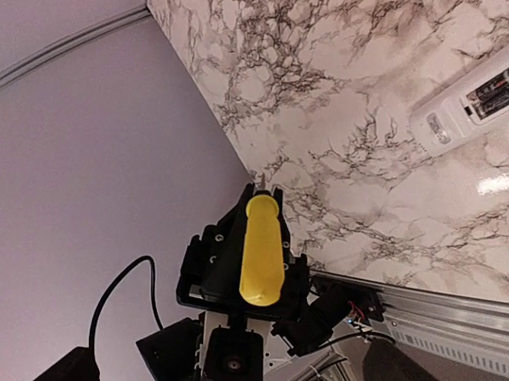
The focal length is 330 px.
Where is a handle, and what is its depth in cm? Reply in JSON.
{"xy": [256, 251], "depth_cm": 13.2}
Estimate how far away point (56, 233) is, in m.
0.647
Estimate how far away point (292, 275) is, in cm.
25.3
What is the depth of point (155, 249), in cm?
69.9
